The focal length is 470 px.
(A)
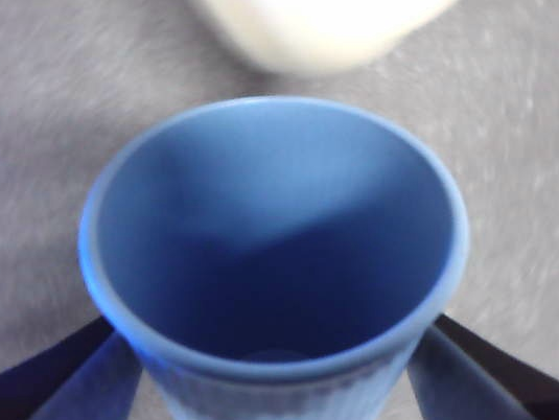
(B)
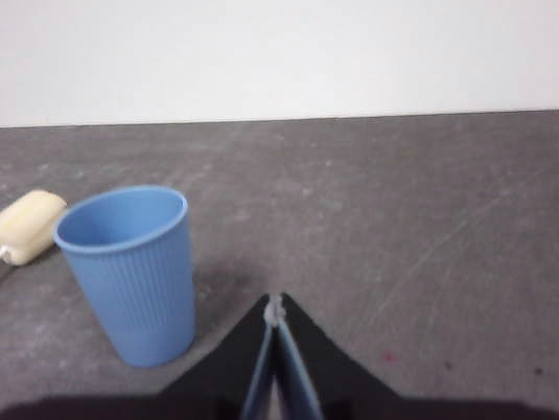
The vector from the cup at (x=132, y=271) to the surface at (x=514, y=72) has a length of 63 centimeters.
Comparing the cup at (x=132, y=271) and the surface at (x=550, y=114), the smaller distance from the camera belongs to the cup at (x=132, y=271).
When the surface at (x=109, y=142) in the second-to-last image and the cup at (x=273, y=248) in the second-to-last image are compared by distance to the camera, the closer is the cup at (x=273, y=248) in the second-to-last image.
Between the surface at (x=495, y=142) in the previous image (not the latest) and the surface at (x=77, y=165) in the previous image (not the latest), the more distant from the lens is the surface at (x=495, y=142) in the previous image (not the latest).
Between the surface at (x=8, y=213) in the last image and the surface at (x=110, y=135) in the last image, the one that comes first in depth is the surface at (x=8, y=213) in the last image.
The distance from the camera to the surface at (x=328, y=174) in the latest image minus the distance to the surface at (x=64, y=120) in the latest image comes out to -27 centimeters.
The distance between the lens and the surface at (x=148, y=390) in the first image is 20 centimeters.
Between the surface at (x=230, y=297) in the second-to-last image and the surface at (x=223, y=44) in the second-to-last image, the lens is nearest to the surface at (x=230, y=297) in the second-to-last image.
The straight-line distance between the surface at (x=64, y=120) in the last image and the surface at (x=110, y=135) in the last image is 12 centimeters.
